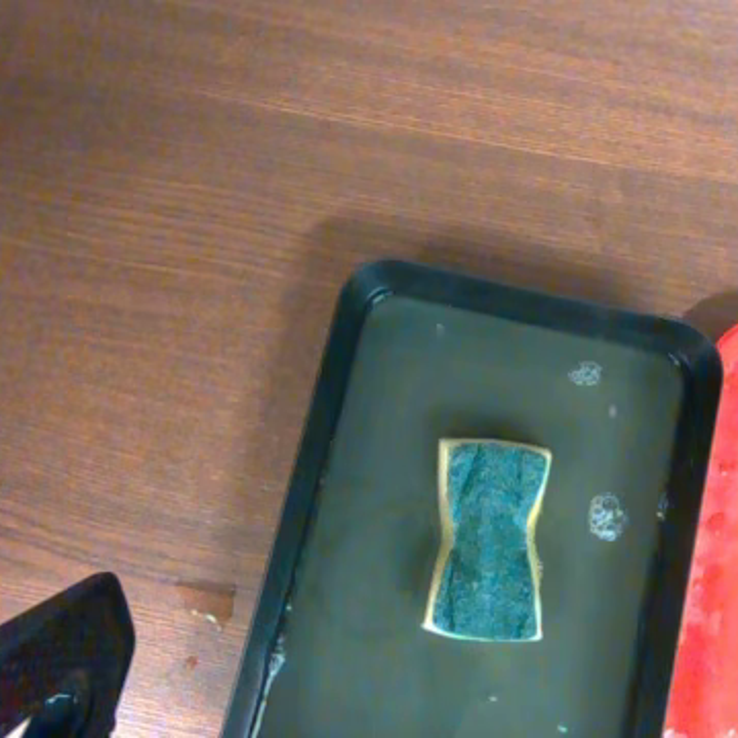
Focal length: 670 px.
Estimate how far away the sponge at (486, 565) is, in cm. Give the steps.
Actual size ~ 9.1 cm
Edges: (481, 640), (495, 442)
Size in pixels = sqrt((495 - 481)**2 + (640 - 442)**2) = 198 px
Depth = focal length * actual size / size in pixels = 670 * 9.1 / 198 = 30.8 cm
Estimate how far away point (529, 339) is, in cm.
35.7
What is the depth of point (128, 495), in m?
0.35
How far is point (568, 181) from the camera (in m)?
0.38
